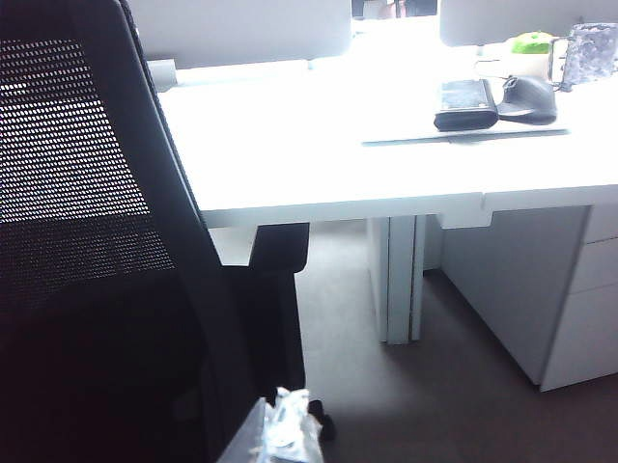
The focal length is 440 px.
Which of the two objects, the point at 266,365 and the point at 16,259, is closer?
the point at 16,259

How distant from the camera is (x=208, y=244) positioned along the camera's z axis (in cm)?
44.2

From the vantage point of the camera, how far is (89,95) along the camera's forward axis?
348 mm

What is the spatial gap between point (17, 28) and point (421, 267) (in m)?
1.07

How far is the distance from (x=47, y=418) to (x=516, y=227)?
1.06 m

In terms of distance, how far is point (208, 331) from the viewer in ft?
1.62

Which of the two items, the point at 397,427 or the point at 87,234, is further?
the point at 397,427

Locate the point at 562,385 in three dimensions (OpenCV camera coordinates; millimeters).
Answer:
(647, 406, 1151)

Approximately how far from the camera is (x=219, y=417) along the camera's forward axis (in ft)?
1.86

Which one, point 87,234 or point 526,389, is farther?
point 526,389

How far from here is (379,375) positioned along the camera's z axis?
1239mm

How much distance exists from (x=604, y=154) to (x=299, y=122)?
43.5cm

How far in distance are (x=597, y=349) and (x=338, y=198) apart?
37.92 inches

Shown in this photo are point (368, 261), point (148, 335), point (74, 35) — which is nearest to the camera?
point (74, 35)

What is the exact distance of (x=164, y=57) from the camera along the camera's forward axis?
1.06 metres

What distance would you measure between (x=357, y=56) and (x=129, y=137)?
94.3 cm

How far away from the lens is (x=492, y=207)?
1.621ft

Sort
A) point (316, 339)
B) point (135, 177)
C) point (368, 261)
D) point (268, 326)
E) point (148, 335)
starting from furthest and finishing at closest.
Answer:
point (368, 261) → point (316, 339) → point (268, 326) → point (148, 335) → point (135, 177)

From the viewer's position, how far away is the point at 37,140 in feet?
1.22

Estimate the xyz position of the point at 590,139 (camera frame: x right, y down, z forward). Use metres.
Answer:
(0.362, -0.119, 0.578)

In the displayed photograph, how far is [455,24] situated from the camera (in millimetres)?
1034

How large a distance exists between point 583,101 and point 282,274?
0.56 metres

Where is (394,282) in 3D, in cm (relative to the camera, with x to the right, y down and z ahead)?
(22.4, 14.6, 123.2)
